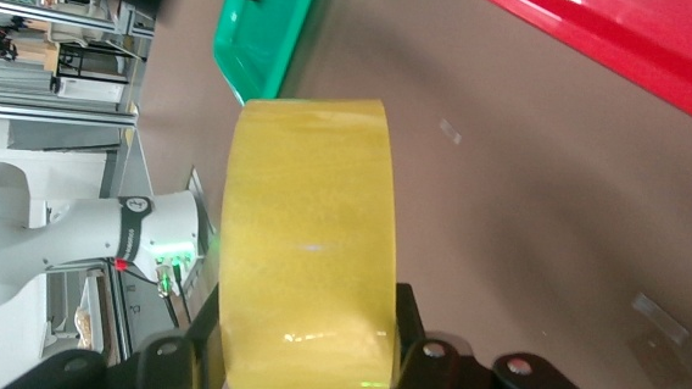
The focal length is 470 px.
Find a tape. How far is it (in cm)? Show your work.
Pixel: (308, 238)
Edges: (221, 251), (395, 251)
Span in pixels = 395 − 221 = 174 px
Physical span ≈ 4.8 cm
Distance = focal length × physical span / span in pixels = 470 × 4.8 / 174 = 13.0 cm
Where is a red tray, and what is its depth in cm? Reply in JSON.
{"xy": [652, 18], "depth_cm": 29.8}
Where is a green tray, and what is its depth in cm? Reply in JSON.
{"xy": [256, 34], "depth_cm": 79.2}
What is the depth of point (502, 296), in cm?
37.7
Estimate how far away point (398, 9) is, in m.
0.505
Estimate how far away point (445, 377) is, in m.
0.105
